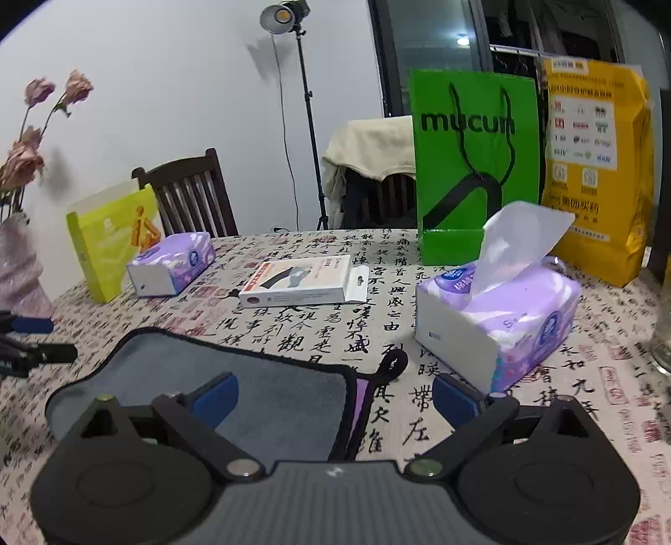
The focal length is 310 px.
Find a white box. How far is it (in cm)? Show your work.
Pixel: (310, 281)
Edges: (246, 283), (367, 277)
Span in pixels = sqrt((367 - 246)^2 + (283 - 277)^2) = 121 px
True span ≈ 15.6 cm
Distance = focal length * true span / span in pixels = 310 * 15.6 / 121 = 40.0 cm
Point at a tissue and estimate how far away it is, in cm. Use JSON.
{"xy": [492, 317], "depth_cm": 19.9}
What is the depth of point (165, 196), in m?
0.843
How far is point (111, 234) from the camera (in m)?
0.452
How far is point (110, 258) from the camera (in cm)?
45.6
